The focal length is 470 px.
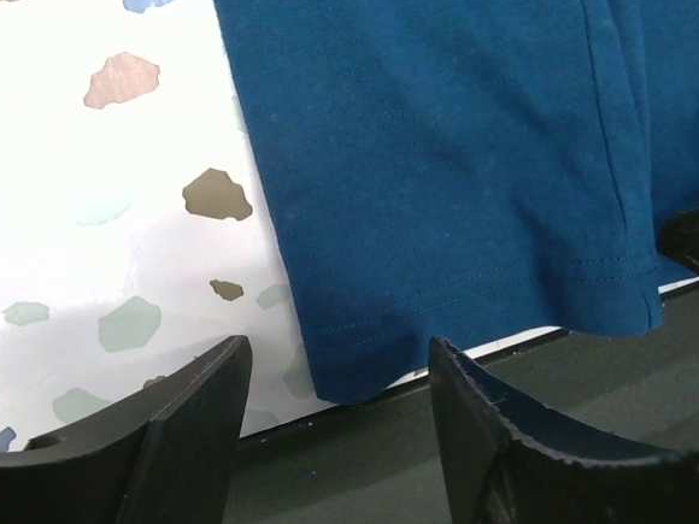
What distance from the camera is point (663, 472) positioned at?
40 mm

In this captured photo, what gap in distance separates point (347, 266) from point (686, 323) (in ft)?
0.52

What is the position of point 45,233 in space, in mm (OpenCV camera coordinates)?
(-83, -8, 130)

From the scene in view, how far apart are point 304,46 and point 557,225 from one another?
0.10 m

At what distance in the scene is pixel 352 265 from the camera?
151 millimetres

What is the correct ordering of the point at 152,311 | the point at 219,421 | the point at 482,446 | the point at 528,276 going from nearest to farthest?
the point at 482,446 < the point at 219,421 < the point at 152,311 < the point at 528,276

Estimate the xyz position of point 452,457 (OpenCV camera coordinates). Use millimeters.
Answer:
(25, 47, 111)

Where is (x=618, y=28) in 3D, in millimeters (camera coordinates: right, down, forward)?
(84, -73, 145)

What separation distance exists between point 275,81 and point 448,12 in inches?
2.19

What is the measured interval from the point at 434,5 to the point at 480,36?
1.7 centimetres

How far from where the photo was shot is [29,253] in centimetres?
13.0

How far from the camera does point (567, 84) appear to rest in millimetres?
144

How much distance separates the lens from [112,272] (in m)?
0.14

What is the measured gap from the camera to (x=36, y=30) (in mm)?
119

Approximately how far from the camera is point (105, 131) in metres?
0.13

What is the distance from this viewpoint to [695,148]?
176mm

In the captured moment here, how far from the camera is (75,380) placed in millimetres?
141

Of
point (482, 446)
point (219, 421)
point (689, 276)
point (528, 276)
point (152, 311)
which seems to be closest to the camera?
point (482, 446)

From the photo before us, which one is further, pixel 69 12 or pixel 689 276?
pixel 689 276

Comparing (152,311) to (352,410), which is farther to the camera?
(352,410)

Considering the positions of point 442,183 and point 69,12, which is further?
point 442,183

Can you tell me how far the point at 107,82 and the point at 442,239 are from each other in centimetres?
10.8
